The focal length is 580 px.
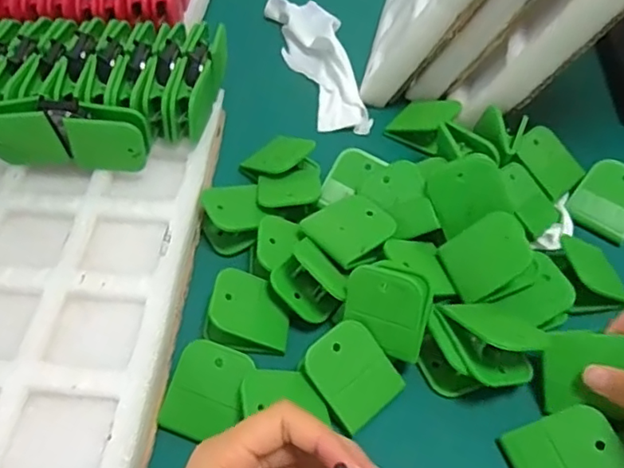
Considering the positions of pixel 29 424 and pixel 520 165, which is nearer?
pixel 29 424

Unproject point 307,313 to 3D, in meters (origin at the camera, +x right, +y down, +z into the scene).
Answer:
(-0.004, 0.052, 0.377)

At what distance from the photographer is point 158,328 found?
0.349 metres

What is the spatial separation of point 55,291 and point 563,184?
15.07 inches

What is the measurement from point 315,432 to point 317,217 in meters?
0.180

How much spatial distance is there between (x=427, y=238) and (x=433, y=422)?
0.420 feet

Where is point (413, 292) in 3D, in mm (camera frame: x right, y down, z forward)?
(58, 34, 346)

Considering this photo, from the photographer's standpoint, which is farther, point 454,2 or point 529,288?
point 454,2

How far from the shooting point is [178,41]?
0.460 meters

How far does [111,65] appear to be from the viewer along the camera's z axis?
43.7 cm

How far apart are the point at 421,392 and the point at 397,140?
0.749 feet

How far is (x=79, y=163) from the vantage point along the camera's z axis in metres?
0.431

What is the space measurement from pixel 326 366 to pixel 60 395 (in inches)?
6.07

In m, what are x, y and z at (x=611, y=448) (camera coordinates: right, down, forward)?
(0.157, 0.113, 0.319)

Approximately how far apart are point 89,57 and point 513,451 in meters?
0.397

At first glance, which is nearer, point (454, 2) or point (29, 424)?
point (29, 424)

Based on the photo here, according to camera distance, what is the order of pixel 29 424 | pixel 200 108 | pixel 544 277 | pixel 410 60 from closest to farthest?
1. pixel 29 424
2. pixel 544 277
3. pixel 200 108
4. pixel 410 60

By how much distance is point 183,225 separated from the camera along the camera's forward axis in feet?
1.324

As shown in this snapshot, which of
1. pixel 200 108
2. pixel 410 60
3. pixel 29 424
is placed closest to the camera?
pixel 29 424

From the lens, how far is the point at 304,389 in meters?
0.340

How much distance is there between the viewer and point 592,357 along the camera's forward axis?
34.3cm

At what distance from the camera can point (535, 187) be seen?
1.483ft

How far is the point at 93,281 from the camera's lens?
367 millimetres
